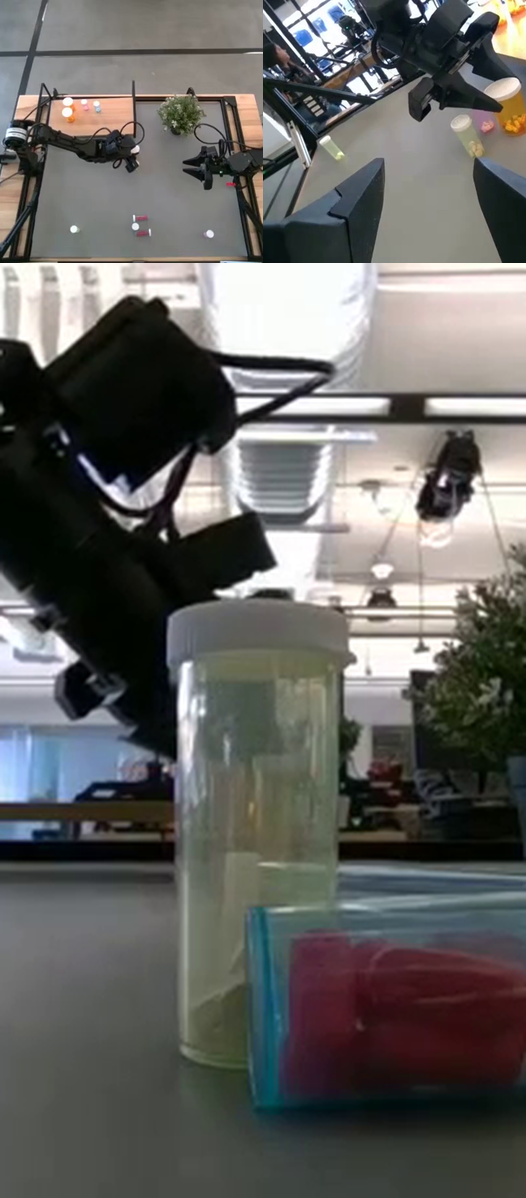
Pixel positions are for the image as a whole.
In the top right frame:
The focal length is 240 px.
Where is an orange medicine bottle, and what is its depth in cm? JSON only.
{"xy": [512, 109], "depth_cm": 29.1}
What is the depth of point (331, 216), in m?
0.059
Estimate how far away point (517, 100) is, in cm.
28.5
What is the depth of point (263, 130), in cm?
316.5
